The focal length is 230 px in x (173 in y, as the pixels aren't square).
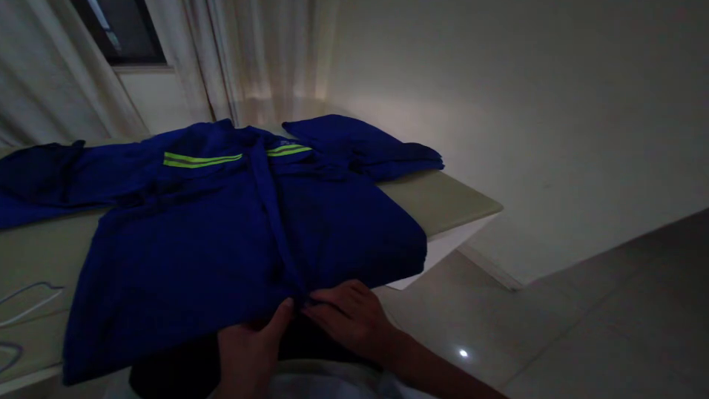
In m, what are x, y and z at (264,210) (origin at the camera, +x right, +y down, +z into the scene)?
(-0.195, 0.033, 0.481)

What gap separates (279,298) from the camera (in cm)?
34.5

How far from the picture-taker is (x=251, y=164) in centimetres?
58.1

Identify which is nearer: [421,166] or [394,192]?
[394,192]

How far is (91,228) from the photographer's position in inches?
13.67

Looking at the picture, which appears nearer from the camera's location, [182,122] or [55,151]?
[55,151]

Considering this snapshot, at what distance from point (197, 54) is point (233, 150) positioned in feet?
3.180

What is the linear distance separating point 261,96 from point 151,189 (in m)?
1.224

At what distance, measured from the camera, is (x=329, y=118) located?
0.908 metres

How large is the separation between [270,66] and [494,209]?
1.480m

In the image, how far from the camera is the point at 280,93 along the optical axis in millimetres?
1375

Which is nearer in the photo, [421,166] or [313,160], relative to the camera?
[313,160]

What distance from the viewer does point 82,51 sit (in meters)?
0.636

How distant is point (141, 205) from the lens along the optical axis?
0.405 m

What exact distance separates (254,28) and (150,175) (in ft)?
4.135

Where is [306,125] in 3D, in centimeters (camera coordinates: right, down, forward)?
(-18.3, -38.0, 83.5)

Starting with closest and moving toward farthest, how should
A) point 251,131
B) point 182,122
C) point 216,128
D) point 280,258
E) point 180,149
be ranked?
point 280,258, point 180,149, point 216,128, point 251,131, point 182,122

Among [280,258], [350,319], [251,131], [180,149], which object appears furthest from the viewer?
[251,131]

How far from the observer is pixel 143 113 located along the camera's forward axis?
3.368 feet

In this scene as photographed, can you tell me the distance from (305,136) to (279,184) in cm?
30.2

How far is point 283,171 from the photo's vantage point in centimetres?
58.4

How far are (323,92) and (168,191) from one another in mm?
1540

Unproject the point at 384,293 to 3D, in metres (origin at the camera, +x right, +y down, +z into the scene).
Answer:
(0.113, 0.539, 1.160)
